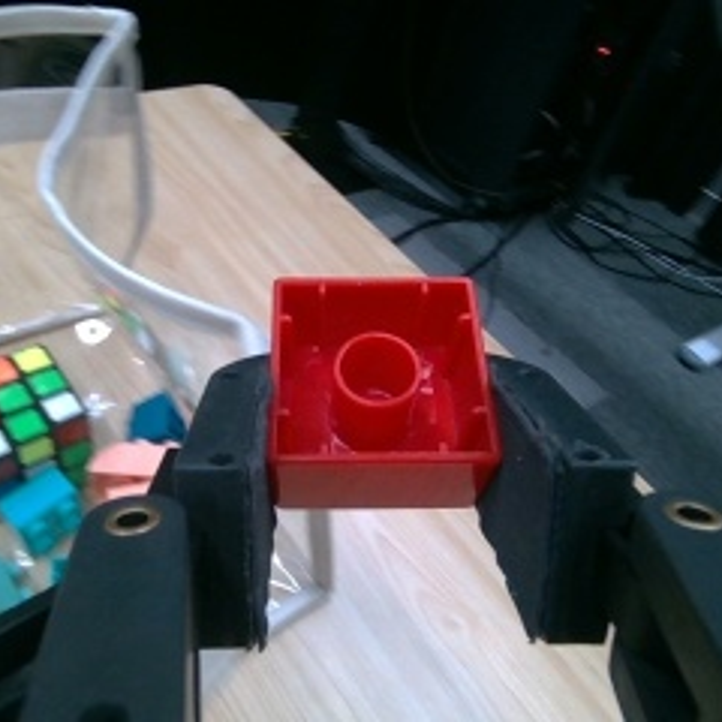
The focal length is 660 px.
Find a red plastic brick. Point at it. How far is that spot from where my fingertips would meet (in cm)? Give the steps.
Where the fingertips would meet: pixel (372, 411), depth ~ 11.2 cm
Red plastic brick: pixel (380, 428), depth ~ 9.3 cm
Ahead = object depth - fingertip depth = 9.3 - 11.2 = -1.9 cm
Right of the fingertips ~ 0.0 cm
Down from the fingertips ~ 0.1 cm
Distance = sqrt(ahead**2 + right**2 + down**2) = sqrt((-1.9)**2 + 0.0**2 + 0.1**2) = 1.9 cm
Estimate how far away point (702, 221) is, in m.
2.058
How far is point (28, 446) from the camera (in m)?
0.304
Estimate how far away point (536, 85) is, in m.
1.540
